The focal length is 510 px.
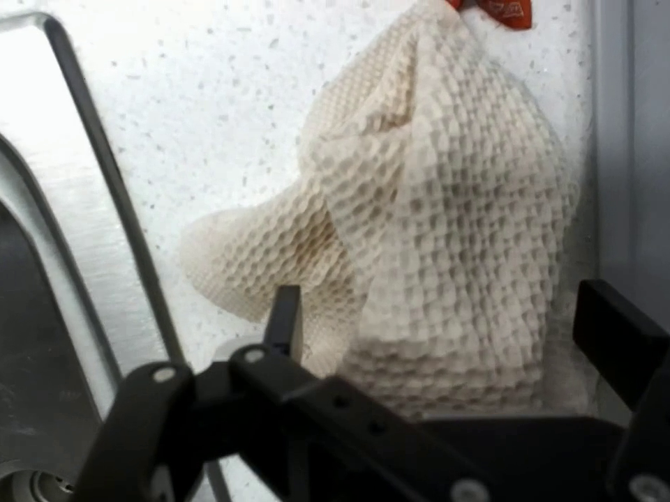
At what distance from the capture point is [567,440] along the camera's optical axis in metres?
0.088

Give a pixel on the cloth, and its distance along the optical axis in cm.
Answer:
[443, 209], 12.8 cm

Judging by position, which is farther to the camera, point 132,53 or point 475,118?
point 132,53

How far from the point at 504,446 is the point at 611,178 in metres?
0.137

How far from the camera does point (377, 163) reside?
0.133 meters

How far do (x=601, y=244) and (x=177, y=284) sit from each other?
0.575ft

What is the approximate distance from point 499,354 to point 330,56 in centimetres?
12.8

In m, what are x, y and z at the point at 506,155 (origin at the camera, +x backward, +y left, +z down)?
(-0.141, -0.048, -0.027)

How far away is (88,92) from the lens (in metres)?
0.204

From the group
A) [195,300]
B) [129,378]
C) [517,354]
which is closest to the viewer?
[129,378]

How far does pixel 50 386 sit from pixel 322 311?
29.0 cm

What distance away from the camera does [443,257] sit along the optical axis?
12.8 cm

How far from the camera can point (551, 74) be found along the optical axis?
0.631ft

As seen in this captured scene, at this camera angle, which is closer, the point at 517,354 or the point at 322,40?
the point at 517,354

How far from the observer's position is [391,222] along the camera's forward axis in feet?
0.437

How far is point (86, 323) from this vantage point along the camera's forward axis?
0.762ft

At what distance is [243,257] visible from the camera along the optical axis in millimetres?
189

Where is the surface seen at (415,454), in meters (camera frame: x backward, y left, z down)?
(-0.078, -0.012, 0.031)
